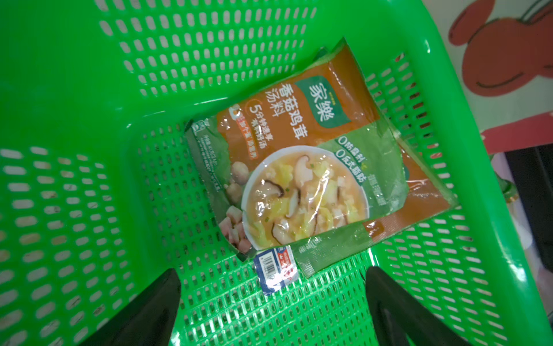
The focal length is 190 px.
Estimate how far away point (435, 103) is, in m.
0.131
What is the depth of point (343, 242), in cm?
16.2
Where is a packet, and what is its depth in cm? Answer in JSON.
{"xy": [296, 155], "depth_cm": 15.3}
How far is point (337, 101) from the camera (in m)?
0.155
